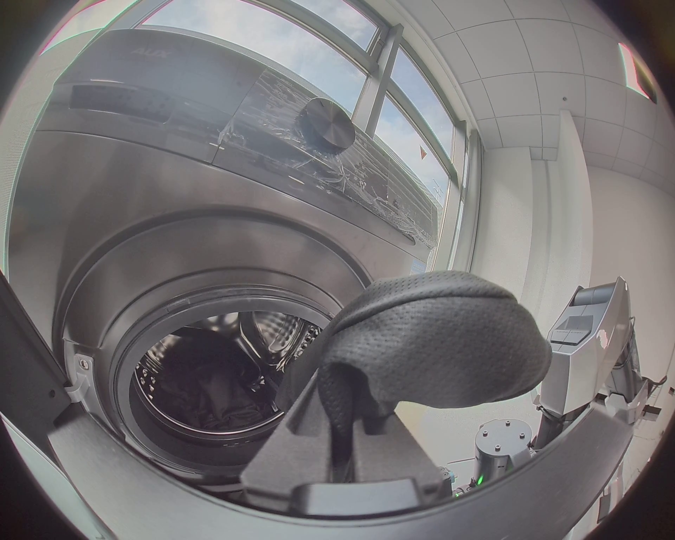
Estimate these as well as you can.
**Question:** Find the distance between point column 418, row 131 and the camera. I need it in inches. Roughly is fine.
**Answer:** 51 inches

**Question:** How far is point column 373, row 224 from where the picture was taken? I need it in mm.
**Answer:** 226 millimeters

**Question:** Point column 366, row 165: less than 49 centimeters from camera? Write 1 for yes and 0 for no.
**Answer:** 1

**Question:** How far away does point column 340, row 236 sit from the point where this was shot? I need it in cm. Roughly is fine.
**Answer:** 20 centimeters

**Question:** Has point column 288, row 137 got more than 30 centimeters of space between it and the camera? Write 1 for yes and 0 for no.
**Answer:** 0

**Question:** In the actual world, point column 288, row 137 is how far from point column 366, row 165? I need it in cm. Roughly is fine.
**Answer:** 10 centimeters

